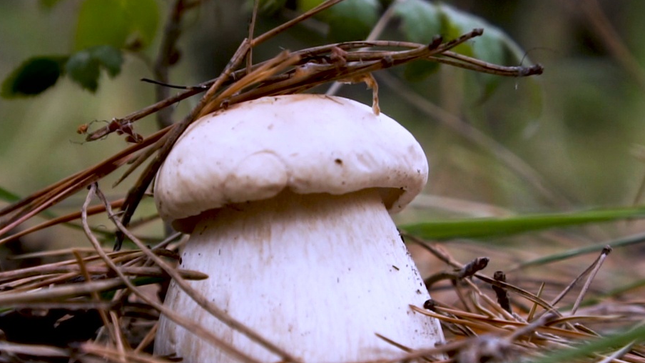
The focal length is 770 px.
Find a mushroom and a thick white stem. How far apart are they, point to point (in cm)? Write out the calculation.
Mushroom: at (297, 232), depth ≈ 18.3 cm
Thick white stem: at (303, 284), depth ≈ 17.8 cm
Difference across the image ≈ 1.2 cm
Depth difference = 18.3 − 17.8 = 0.5 cm
Straight-line distance = √(difference across the image² + depth difference²) = √(1.2² + 0.5²) = 1.3 cm
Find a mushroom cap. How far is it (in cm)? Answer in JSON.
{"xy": [287, 155], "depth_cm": 16.7}
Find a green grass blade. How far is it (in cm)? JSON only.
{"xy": [549, 221], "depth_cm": 24.2}
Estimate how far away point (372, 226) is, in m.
0.19
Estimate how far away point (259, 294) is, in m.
0.18
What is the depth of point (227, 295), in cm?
18.0
